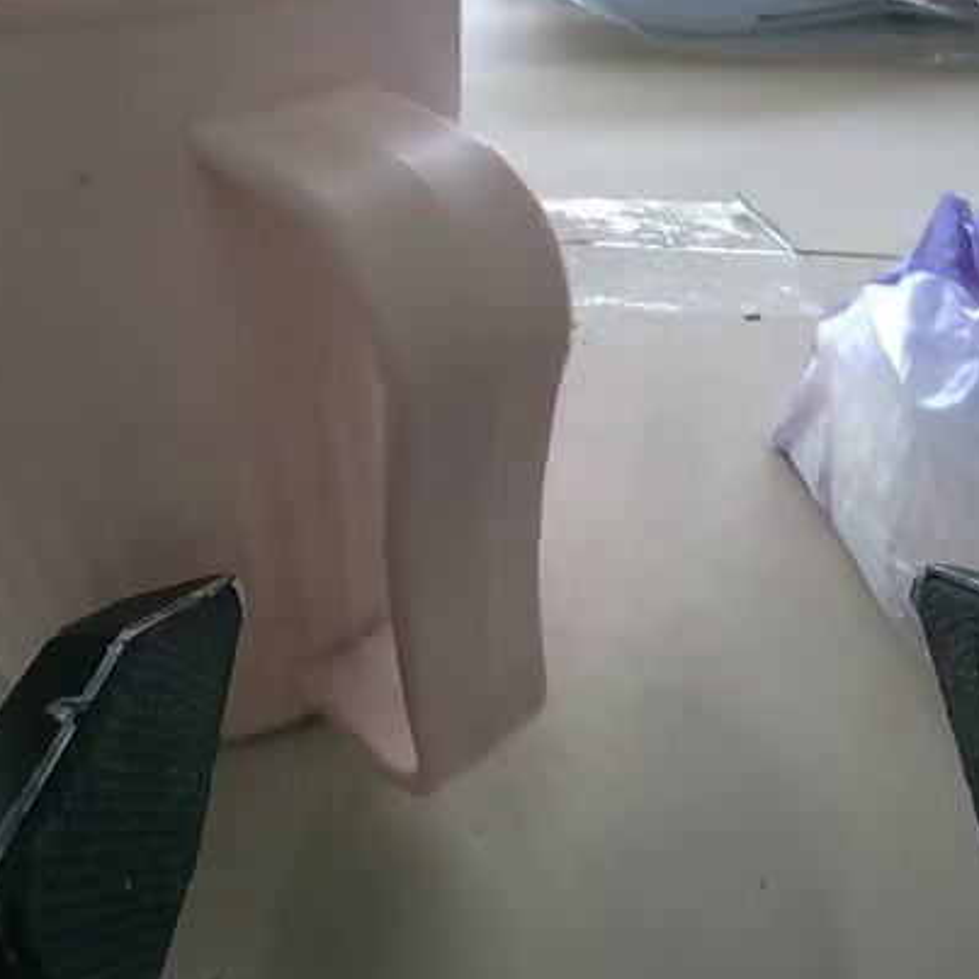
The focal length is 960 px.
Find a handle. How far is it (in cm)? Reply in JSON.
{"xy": [443, 244], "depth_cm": 7.1}
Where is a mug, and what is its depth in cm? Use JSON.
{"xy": [129, 231], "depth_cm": 8.1}
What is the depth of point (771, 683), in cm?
13.0
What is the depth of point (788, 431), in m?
0.171
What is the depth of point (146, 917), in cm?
7.3
